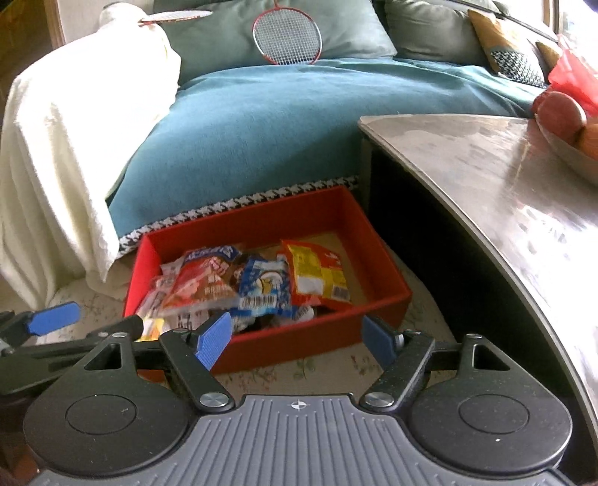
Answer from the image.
Is the camera closer to the surface at (415, 289) than to the surface at (405, 373)? (yes/no)
No.

10 cm — is the surface at (358, 384) closer than that to the camera? (yes/no)
No.

Is the surface at (108, 343) or the surface at (527, 364) the nearer one?
The surface at (108, 343).

Straight-line distance, the surface at (415, 289) to the surface at (475, 220)? Roughly is fine.
14 cm.

Distance of the surface at (222, 453) from the lens? Roughly is fine.
4 cm.

How distant is the surface at (222, 453) from the surface at (405, 373)? Roughly is fine.
5 cm.

